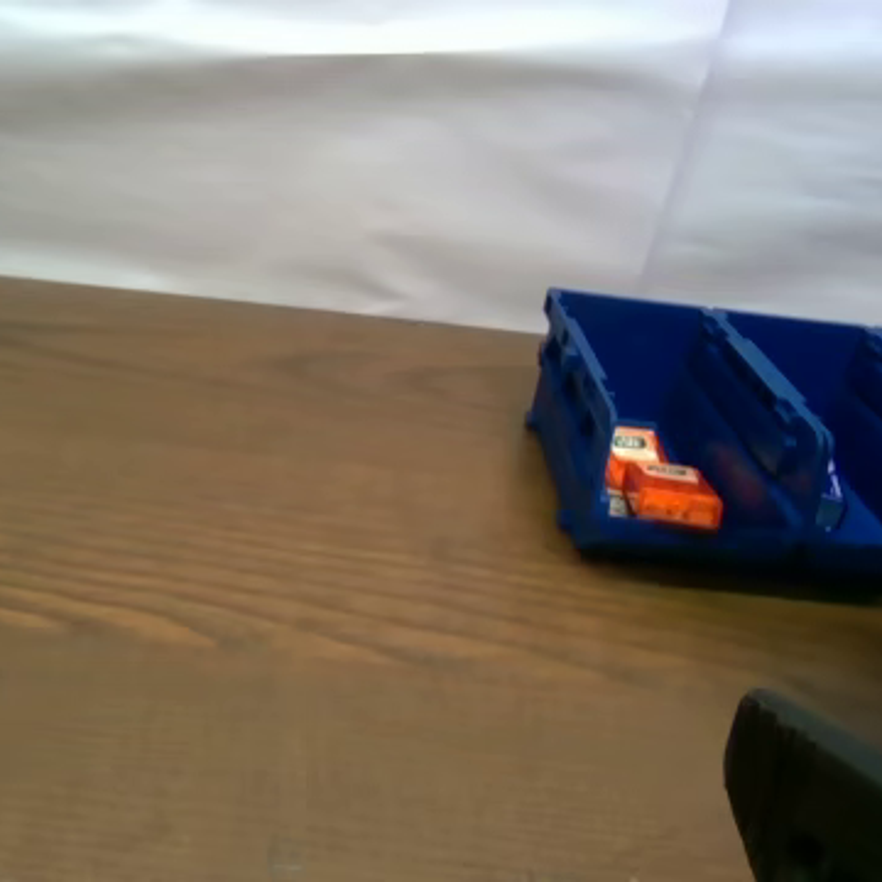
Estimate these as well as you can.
- what's the side-to-side gap from the fingers to the blue tray at (772, 395)
(in inches) Digits only. Count right as positive.
= 7.7
- Tell me how much farther the gripper must advance to line up with the blue tray at (772, 395). (in inches) Digits only.
= 11.7
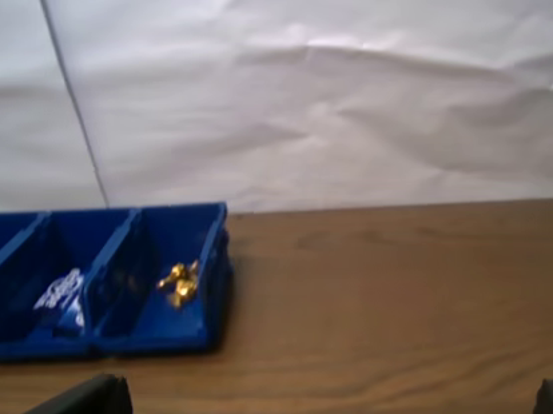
- what's the side-to-side gap from the fingers to the gold candy at (180, 278)
(in inches) Digits only. Use signs: + is right.
= -7.1
- Tell me how much farther the gripper must advance to line up with the blue tray at (2, 282). (in inches) Digits only.
= 10.1
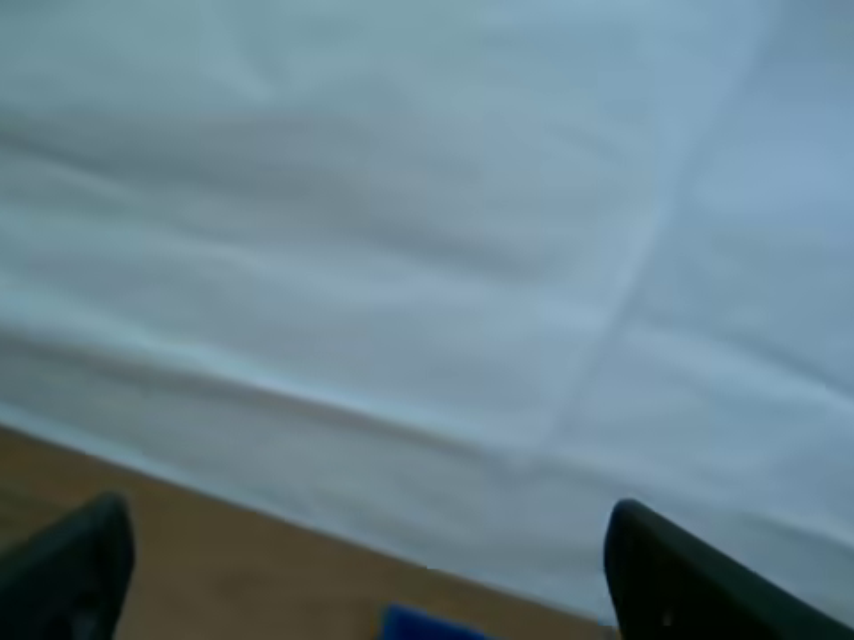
- what's the side-to-side gap from the fingers to the plain white sheet at (447, 269)
(in inches) Digits only. Use signs: + is right.
= 2.1
- Tell me how much farther the gripper must advance to line up with the plain white sheet at (447, 269). (in inches) Digits only.
= 16.1
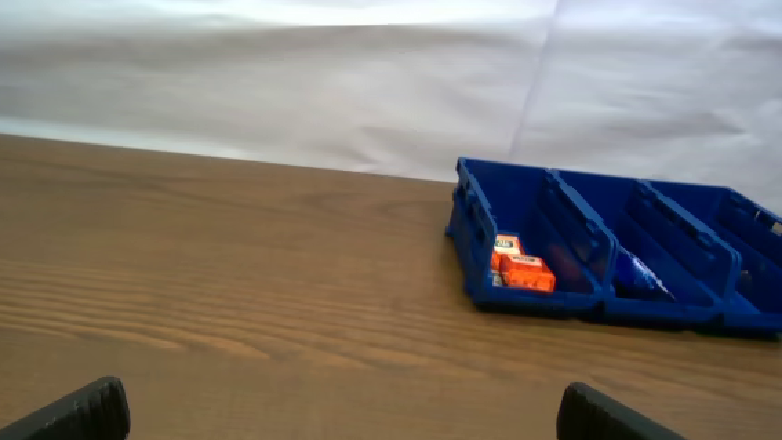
- what's the side-to-side gap from the fingers to the orange box at (526, 272)
(in inches) Digits only. Use signs: + is right.
= 5.7
- Tell me how much farther the gripper must advance to line up with the orange box at (526, 272). (in inches) Digits only.
= 10.3
